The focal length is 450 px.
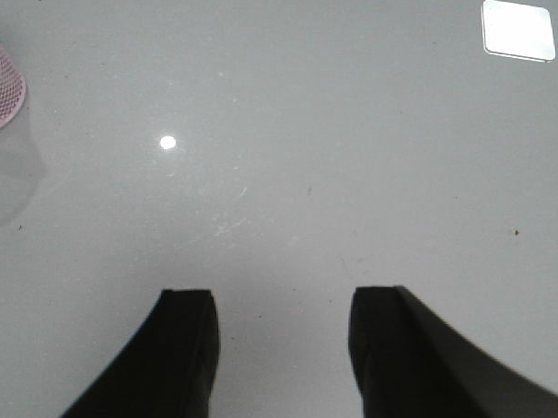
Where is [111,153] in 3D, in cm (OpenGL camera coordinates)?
(-12.4, 4.1, -33.5)

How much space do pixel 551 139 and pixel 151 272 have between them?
1.054 feet

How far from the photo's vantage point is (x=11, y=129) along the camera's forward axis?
33.8 cm

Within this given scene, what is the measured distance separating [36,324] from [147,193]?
0.353 ft

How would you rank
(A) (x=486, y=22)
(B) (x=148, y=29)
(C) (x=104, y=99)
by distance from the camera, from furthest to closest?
1. (A) (x=486, y=22)
2. (B) (x=148, y=29)
3. (C) (x=104, y=99)

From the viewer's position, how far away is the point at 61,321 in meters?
0.28

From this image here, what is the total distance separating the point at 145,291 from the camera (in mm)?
295

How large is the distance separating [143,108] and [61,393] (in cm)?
20.6

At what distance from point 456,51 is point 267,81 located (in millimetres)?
169

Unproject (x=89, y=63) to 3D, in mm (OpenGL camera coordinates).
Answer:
(-154, 119, -367)

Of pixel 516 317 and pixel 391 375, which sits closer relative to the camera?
pixel 391 375

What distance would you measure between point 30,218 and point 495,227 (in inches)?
12.79

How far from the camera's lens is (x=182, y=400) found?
76 mm

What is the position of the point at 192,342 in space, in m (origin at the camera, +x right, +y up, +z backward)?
(-0.017, -0.026, -0.091)

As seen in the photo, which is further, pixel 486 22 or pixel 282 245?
pixel 486 22

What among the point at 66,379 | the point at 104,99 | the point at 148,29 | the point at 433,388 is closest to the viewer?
the point at 433,388

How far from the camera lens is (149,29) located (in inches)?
15.19

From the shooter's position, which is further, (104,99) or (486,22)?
(486,22)

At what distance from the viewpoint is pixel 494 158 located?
1.158ft

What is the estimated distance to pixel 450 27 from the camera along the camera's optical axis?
1.340 ft

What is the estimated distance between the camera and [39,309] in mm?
286

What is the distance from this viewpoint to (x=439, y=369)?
81 mm

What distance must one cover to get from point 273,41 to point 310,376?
10.60 inches
